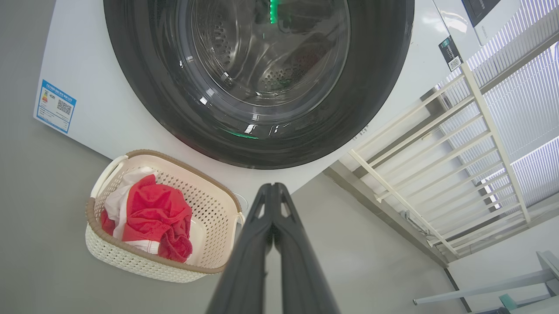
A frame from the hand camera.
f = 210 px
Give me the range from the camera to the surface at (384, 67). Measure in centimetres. Estimated at 34.5 centimetres.
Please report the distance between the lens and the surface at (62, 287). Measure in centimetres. It's about 31.9 centimetres away.
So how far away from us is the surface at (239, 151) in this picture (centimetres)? Depth: 43.9 centimetres.
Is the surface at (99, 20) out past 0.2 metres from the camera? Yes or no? yes
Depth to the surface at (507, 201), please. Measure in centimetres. Close to 177.0 centimetres.
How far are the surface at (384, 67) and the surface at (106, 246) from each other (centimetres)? I get 52.8 centimetres.
